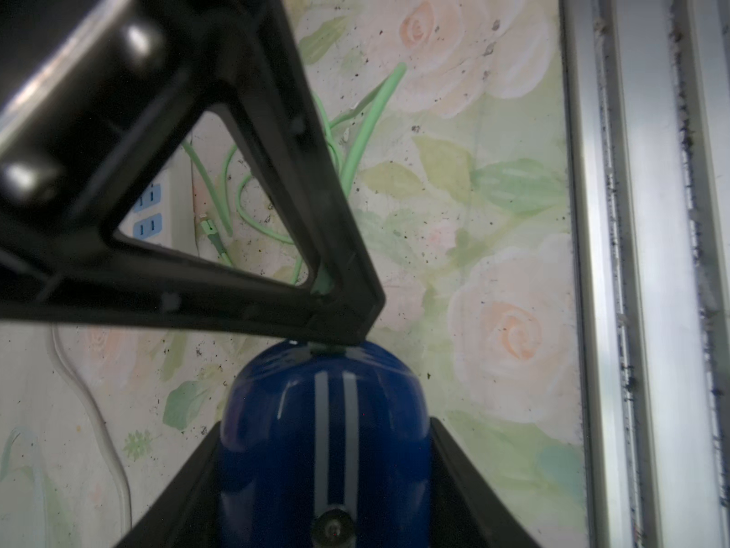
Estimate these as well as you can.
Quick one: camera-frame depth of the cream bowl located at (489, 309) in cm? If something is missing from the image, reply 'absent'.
absent
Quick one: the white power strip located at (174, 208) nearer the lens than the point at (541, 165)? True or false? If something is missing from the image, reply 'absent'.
False
